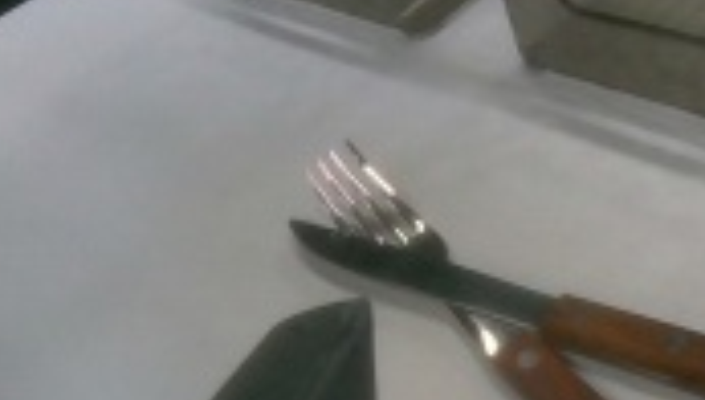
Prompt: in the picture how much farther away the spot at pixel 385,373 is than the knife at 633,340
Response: about 3.9 cm

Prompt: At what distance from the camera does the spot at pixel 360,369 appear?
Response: about 9.6 cm

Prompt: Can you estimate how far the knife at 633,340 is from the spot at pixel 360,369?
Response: about 13.4 cm

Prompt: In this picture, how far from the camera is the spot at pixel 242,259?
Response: about 31.4 cm

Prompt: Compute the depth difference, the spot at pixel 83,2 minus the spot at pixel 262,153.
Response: about 17.4 cm

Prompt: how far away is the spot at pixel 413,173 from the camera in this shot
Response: about 31.4 cm

